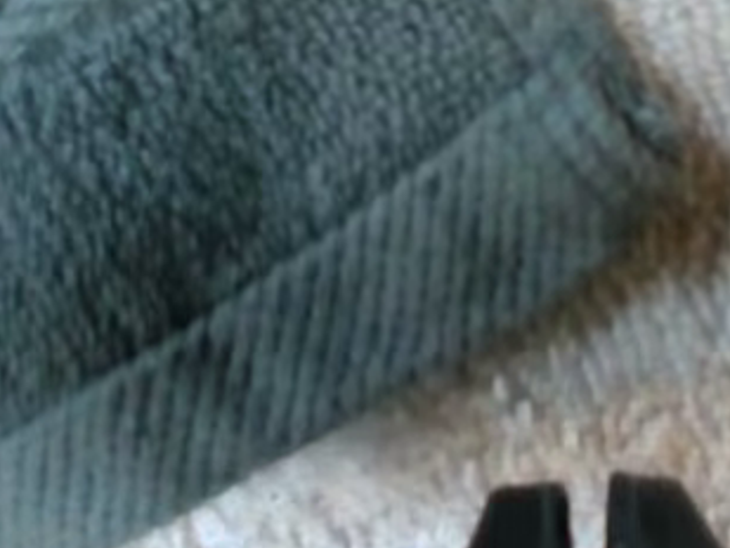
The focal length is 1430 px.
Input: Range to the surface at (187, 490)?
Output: That's 168 millimetres.
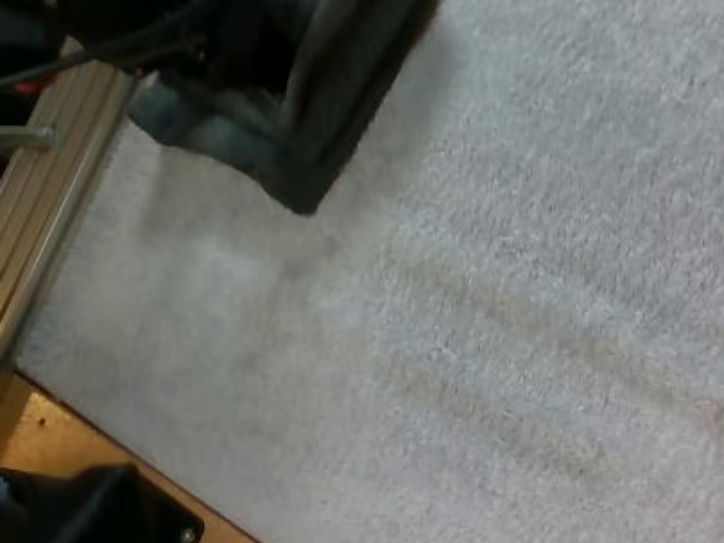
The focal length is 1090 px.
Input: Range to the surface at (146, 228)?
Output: That's 662 millimetres.
